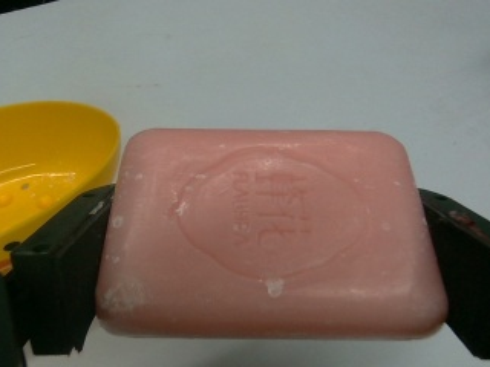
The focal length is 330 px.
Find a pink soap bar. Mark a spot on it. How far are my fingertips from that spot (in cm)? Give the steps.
Where the fingertips would meet: at (253, 205), depth ≈ 11.4 cm
Pink soap bar: at (268, 245), depth ≈ 6.5 cm
Forward = object depth - fingertip depth = 6.5 - 11.4 = -4.9 cm
Right of the fingertips ≈ -0.1 cm
Down from the fingertips ≈ 0.5 cm
Straight-line distance = sqrt(forward^2 + right^2 + down^2) = sqrt((-4.9)^2 + (-0.1)^2 + 0.5^2) = 4.9 cm
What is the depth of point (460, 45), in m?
0.289
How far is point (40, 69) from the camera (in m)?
0.267
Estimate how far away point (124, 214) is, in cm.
6.9
